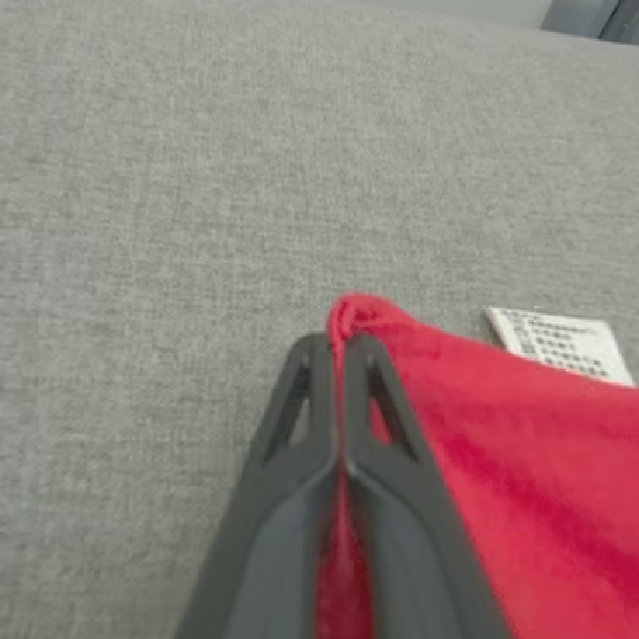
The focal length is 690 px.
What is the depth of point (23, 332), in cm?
11.8
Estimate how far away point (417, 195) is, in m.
0.16
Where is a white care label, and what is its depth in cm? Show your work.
Position in the image: (562, 341)
Endpoints: (489, 321), (621, 355)
Size in pixels = sqrt((621 - 489)^2 + (355 - 321)^2) = 136 px
Real size ≈ 2.8 cm
Depth = focal length * real size / size in pixels = 690 * 2.8 / 136 = 14.2 cm
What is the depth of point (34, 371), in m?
0.11
